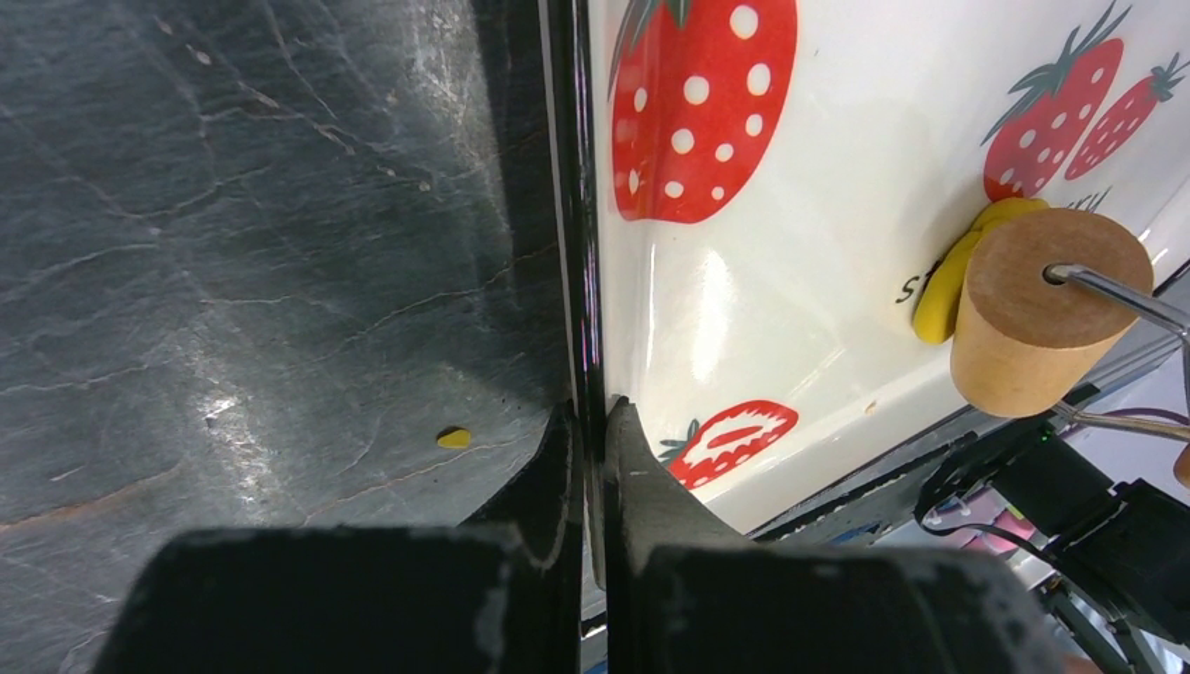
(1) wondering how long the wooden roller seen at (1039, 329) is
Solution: approx. 6.9 centimetres
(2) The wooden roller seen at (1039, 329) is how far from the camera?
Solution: approx. 16.9 centimetres
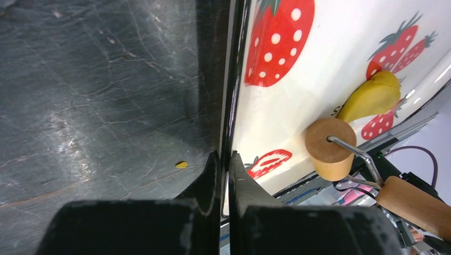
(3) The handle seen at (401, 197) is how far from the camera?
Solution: approx. 18.2 centimetres
